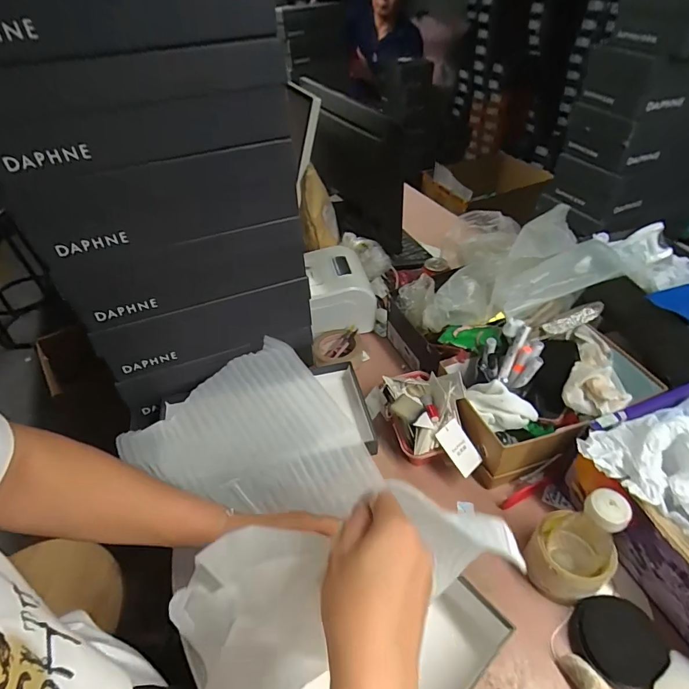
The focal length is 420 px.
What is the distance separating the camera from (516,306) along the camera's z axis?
679mm

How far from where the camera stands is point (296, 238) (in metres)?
0.570

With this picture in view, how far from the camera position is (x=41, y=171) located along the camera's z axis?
0.404 meters

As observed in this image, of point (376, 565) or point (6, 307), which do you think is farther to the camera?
point (6, 307)

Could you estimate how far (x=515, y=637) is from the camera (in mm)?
517

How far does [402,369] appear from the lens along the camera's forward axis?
2.811ft

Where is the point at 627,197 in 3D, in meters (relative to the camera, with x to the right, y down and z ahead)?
(0.574, -0.298, 0.854)

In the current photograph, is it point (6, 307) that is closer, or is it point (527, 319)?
point (527, 319)

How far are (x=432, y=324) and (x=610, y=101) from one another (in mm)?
542

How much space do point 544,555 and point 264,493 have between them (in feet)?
1.137

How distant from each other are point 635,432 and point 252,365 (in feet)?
1.621

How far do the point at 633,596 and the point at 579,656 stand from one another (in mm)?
121

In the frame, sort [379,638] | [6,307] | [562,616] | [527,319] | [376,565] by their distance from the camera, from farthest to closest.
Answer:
[6,307] > [527,319] > [562,616] > [376,565] > [379,638]

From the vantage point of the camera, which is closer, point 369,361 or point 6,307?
point 369,361

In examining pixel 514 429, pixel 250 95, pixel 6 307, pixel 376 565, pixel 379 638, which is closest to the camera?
pixel 379 638

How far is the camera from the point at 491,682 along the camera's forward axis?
0.485m

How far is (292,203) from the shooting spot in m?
0.536

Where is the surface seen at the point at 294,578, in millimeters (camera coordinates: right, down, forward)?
(-40, 187, 337)

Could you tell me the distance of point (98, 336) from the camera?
0.539 m

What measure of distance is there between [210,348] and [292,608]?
0.388 meters

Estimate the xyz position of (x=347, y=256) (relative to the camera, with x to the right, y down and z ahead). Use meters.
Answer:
(0.006, -0.197, 0.941)

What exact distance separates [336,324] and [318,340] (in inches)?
2.17

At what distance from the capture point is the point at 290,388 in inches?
22.76
